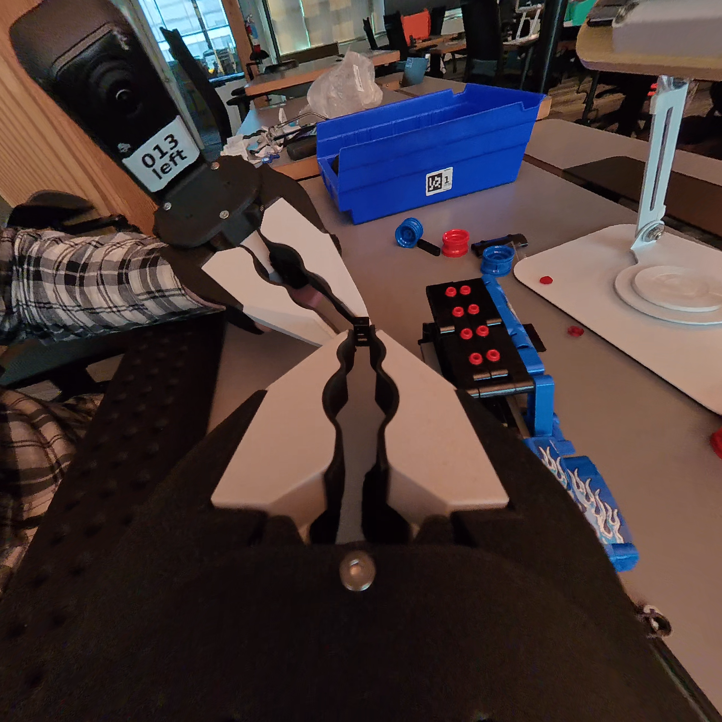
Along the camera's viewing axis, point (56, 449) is 26.8 centimetres out.
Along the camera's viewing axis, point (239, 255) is 17.6 centimetres out.
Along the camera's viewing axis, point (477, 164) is 43.7 centimetres out.
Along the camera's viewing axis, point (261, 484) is 6.7 centimetres out.
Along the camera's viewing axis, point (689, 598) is 13.9 centimetres out.
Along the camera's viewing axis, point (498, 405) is 15.0 centimetres out.
